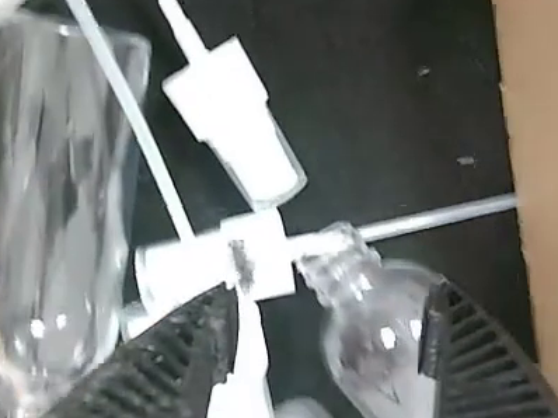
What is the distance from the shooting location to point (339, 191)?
0.19m

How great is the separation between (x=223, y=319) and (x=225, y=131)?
61mm

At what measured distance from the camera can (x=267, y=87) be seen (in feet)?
0.59

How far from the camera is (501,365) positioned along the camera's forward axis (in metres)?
0.10

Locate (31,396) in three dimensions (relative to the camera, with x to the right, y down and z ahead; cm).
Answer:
(-7.2, 5.5, 18.7)

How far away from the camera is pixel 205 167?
18.4cm

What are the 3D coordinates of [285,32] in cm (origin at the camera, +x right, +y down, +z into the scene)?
(0.2, -4.8, 17.6)

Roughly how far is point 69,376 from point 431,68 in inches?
5.41

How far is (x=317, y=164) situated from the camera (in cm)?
18.4

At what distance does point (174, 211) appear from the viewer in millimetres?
186

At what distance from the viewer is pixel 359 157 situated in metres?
0.18

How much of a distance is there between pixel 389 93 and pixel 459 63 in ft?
0.07

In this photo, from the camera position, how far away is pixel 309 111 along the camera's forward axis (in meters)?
0.18

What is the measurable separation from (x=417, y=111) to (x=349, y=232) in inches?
1.56

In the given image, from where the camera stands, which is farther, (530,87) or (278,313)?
(278,313)

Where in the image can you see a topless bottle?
(372, 328)
